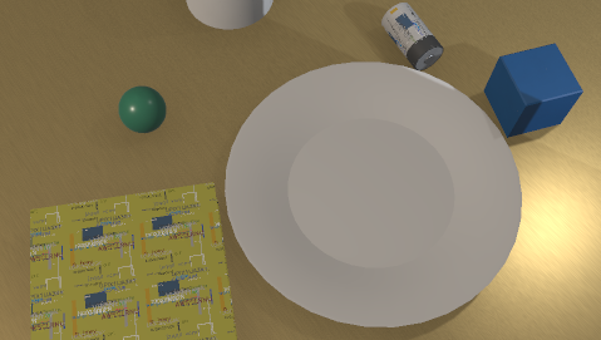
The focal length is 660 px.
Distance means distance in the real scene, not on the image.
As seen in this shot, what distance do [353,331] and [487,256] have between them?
5.07 inches

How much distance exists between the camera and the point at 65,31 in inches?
26.28

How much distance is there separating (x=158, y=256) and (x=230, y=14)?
0.861ft

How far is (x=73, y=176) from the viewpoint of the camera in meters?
0.591

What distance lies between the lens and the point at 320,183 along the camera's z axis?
0.587 m

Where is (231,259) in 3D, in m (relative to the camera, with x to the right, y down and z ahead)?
(-0.059, 0.076, 0.556)

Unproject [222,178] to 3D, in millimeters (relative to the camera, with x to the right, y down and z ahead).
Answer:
(-70, 8, 592)

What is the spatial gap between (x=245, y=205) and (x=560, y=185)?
0.935ft

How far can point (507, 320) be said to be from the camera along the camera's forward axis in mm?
536

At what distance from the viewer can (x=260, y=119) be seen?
603 mm

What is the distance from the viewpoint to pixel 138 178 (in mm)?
591

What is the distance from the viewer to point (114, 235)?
1.736 feet

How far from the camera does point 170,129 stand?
2.020ft

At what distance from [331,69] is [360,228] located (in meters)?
0.160
